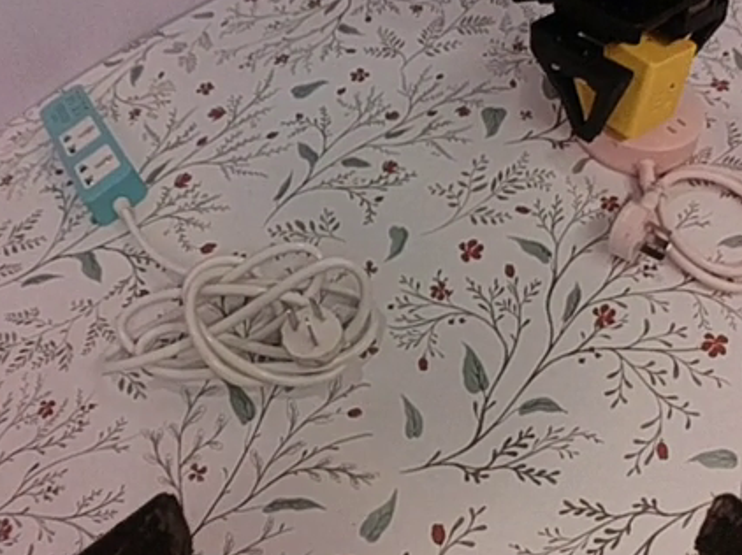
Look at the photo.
Question: If the plug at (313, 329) is going to bump into the teal power strip by moving sideways, it has to move which way in the picture, right or left?
Answer: left

Question: Pushed sideways the short way to the frame's border, which border does the teal power strip hit, right or left?
Answer: left

Question: Plotting raw top-origin pixel (x, y) centers on a standard y-up chart, which point sits nearer the chart's bottom, the plug or the teal power strip?
Answer: the teal power strip

